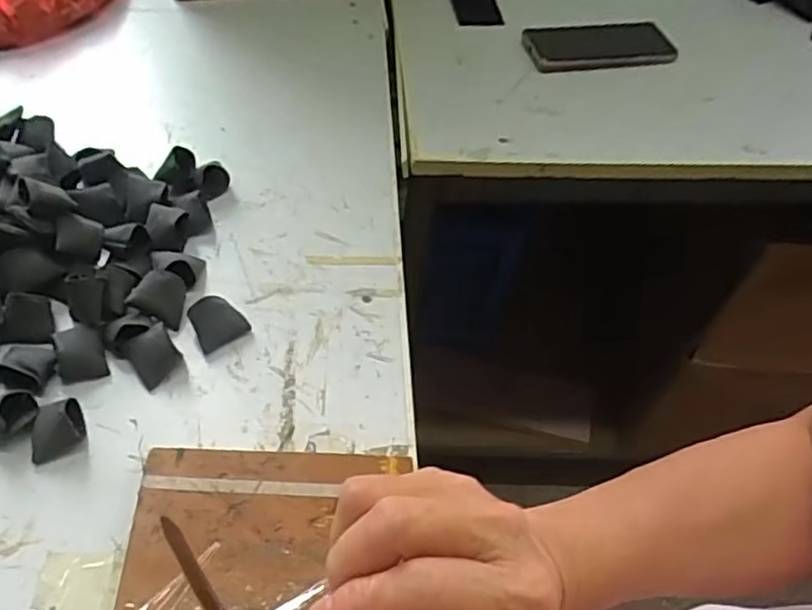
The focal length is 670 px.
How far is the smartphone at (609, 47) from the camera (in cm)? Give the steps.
Edges: (525, 51), (671, 41)
True size parallel to the image plane ~ 16.4 cm
Size in pixels = sqrt((671 - 525)**2 + (51 - 41)**2) = 146 px
Depth = focal length * true size / size in pixels = 670 * 16.4 / 146 = 75.3 cm
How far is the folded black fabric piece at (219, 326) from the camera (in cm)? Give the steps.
Edges: (198, 345), (246, 319)
True size parallel to the image plane ~ 4.2 cm
Size in pixels = sqrt((246 - 198)**2 + (345 - 319)**2) = 55 px
Depth = focal length * true size / size in pixels = 670 * 4.2 / 55 = 51.2 cm
